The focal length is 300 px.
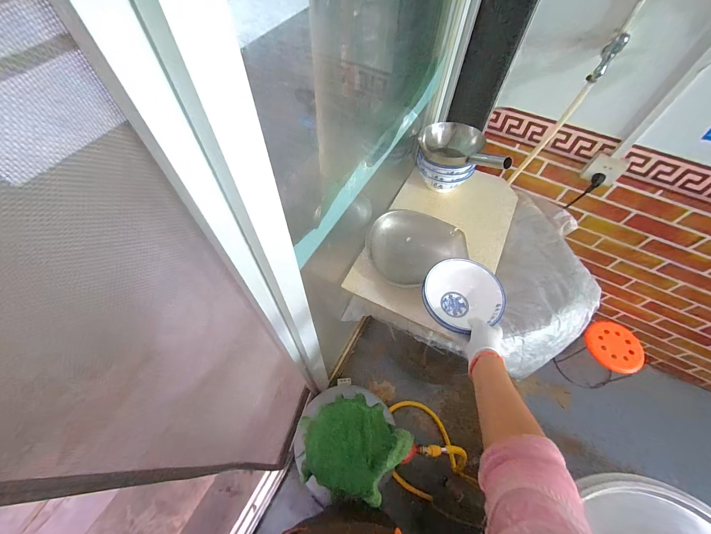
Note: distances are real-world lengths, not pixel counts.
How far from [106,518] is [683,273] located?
2465mm

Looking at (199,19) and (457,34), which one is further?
(457,34)

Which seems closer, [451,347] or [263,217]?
[263,217]

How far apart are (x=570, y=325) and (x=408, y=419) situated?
2.836ft

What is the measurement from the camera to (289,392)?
108.5 cm

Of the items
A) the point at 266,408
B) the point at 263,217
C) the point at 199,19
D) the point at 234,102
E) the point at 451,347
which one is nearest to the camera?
the point at 199,19

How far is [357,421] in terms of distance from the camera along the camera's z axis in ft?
2.48

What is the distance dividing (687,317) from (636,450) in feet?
1.87

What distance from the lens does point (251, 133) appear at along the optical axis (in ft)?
0.94

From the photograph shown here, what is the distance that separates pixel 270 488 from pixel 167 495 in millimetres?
483

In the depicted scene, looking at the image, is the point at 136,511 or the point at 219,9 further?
the point at 136,511

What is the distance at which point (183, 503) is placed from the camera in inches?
49.81

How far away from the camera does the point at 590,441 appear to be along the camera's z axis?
1263mm

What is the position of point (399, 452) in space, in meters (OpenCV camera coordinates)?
(0.109, 0.461, 0.742)

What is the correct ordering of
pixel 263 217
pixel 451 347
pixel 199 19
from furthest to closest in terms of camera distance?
pixel 451 347 → pixel 263 217 → pixel 199 19

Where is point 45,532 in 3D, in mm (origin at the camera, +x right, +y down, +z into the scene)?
(-1342, 1148, 1291)

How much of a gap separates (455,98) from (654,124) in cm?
53.1

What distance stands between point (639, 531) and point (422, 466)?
0.70 metres

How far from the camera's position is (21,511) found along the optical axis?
4.812 feet

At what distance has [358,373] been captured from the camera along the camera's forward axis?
1499 millimetres

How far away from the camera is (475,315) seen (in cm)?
69.8

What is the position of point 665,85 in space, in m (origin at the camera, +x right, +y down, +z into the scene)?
(0.758, -0.443, 0.731)

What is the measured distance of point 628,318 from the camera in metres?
1.35
